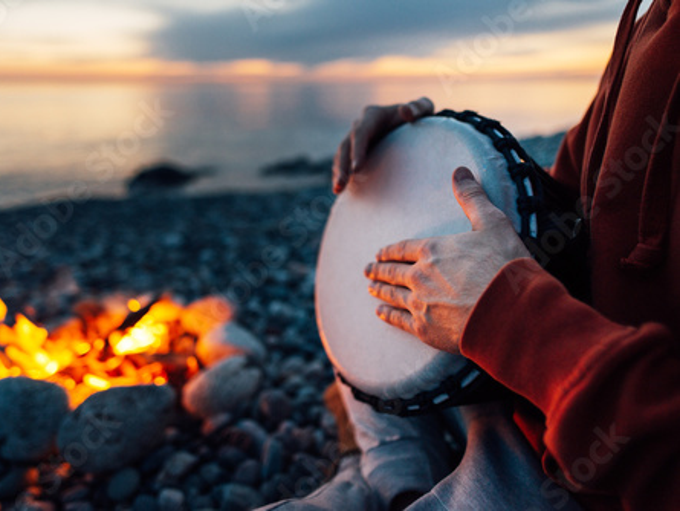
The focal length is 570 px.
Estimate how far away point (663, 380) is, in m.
0.377
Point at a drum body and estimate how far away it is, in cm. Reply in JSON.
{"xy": [387, 221], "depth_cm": 62.5}
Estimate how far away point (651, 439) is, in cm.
38.1
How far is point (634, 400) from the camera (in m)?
0.376
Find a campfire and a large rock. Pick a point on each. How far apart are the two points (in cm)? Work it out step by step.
Campfire: pixel (98, 343), depth ≈ 98.4 cm
Large rock: pixel (116, 427), depth ≈ 77.5 cm
Difference in the image plane ≈ 12.9 cm
Depth difference = 98.4 - 77.5 = 20.9 cm
Total distance = √(difference in the image plane² + depth difference²) = √(12.9² + 20.9²) = 24.6 cm
